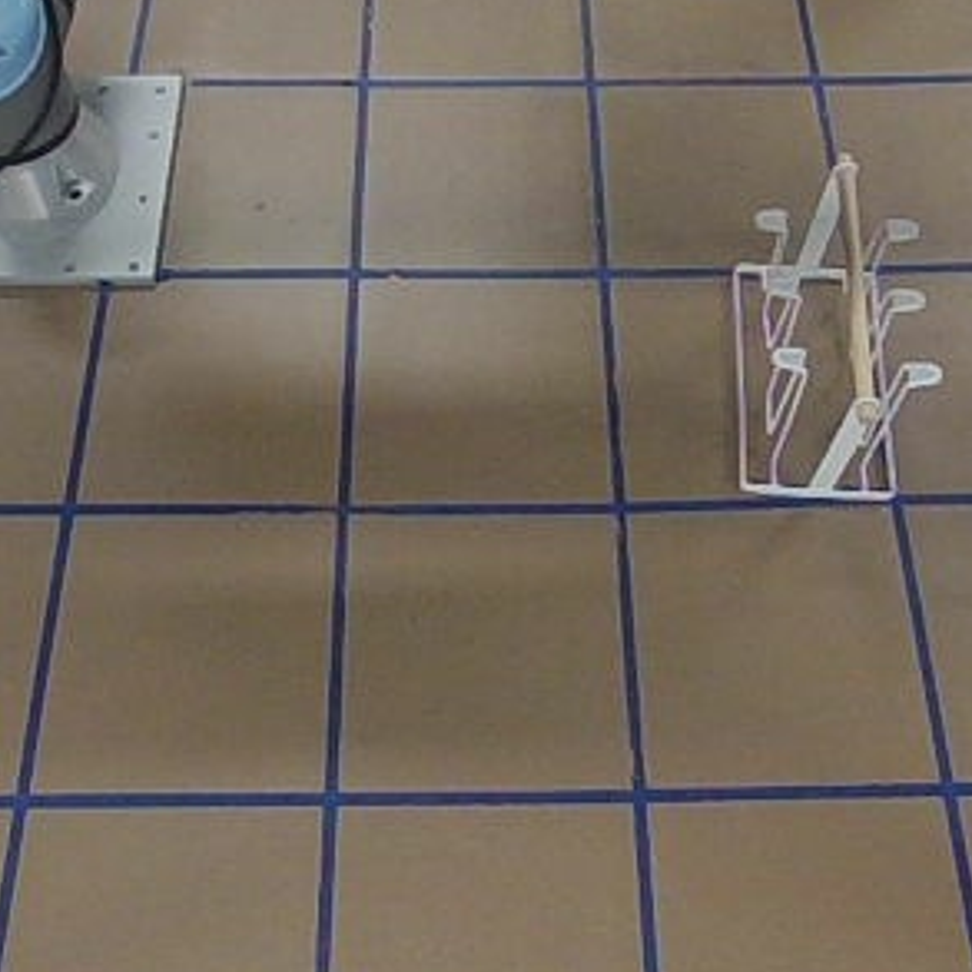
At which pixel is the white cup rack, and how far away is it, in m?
(821, 393), 1.107 m
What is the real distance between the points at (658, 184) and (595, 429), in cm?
28.0
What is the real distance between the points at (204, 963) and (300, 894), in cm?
8.1
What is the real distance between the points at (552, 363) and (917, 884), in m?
0.51
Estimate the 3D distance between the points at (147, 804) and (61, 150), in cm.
58.5
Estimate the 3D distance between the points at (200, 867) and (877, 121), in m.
0.94
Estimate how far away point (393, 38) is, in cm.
132.6
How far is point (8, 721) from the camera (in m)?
0.97
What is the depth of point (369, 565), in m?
1.03
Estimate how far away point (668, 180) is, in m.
1.23
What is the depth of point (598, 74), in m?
1.30
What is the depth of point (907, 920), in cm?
89.9
